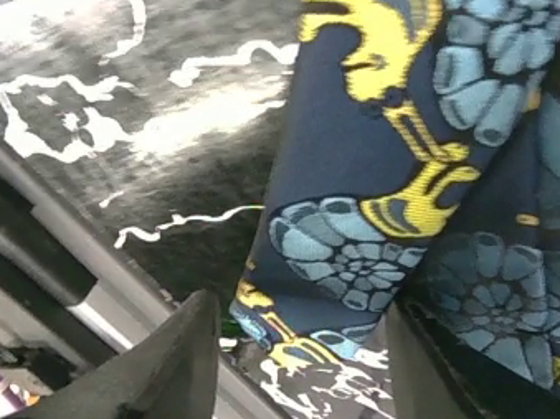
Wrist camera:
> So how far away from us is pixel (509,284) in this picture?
0.121 m
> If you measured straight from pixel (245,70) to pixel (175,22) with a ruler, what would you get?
0.015 m
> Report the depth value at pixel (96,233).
0.211 m
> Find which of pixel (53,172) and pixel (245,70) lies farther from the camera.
Pixel (53,172)
